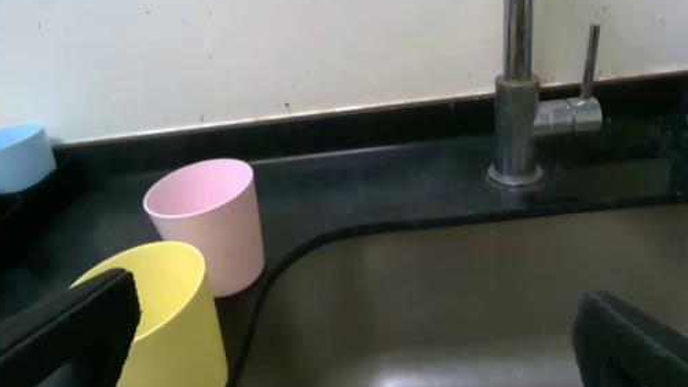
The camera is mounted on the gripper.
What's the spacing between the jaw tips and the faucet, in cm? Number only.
32.7

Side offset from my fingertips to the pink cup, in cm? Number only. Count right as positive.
-10.3

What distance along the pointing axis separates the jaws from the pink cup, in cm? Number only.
16.5

